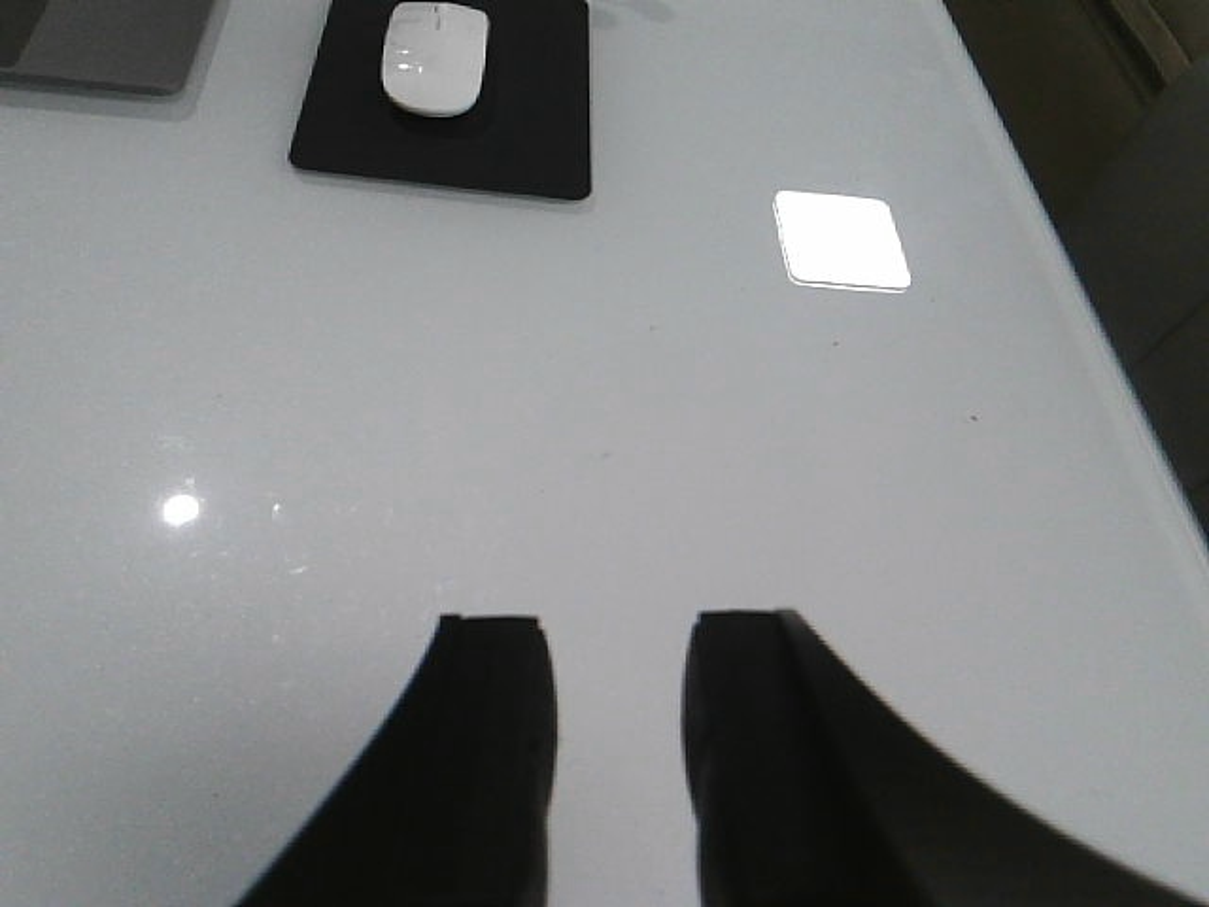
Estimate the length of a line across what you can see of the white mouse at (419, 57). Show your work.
Actual size ≈ 5.7 cm
Edge pixels: (384, 54), (484, 64)
Size in pixels = √((484 − 384)² + (64 − 54)²) = 100 px
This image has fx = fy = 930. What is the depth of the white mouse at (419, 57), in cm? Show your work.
Depth = focal length × actual size / size in pixels = 930 × 5.7 / 100 = 53.0 cm
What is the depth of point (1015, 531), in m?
0.434
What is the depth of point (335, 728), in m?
0.336
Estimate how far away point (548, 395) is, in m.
0.438
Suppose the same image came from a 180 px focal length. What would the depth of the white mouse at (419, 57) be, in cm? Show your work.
Depth = focal length × actual size / size in pixels = 180 × 5.7 / 100 = 10.3 cm
